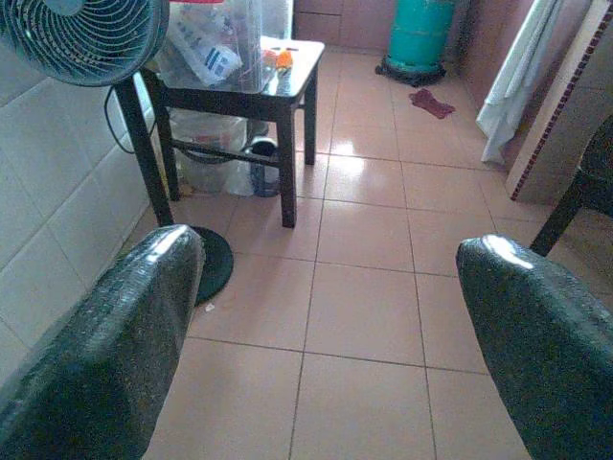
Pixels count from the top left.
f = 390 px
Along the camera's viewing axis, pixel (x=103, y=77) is 59.1 cm out.
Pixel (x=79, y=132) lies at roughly 87.2 cm from the camera.
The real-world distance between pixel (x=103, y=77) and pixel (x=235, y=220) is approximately 65.7 cm.
